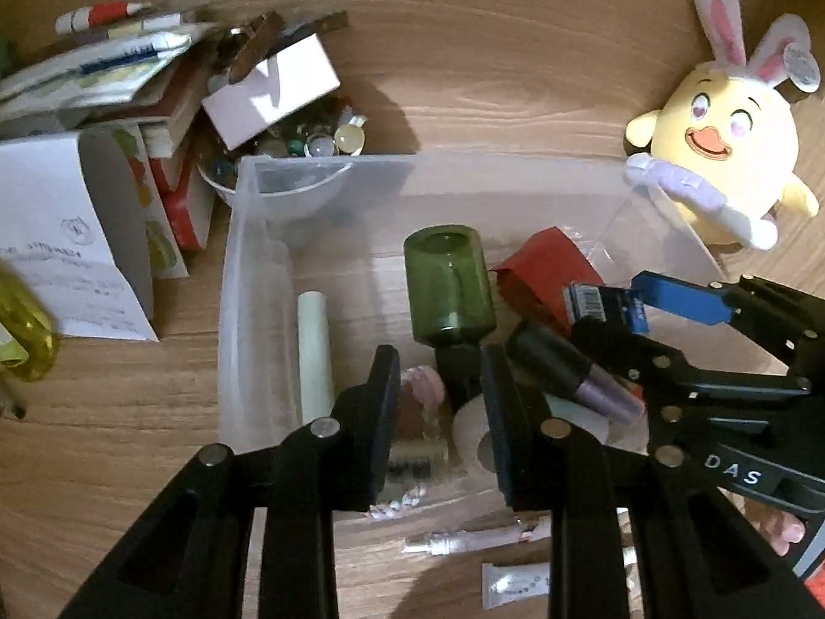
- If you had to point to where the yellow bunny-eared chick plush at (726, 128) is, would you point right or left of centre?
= right
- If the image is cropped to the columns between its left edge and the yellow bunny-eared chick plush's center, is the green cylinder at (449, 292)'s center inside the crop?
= yes
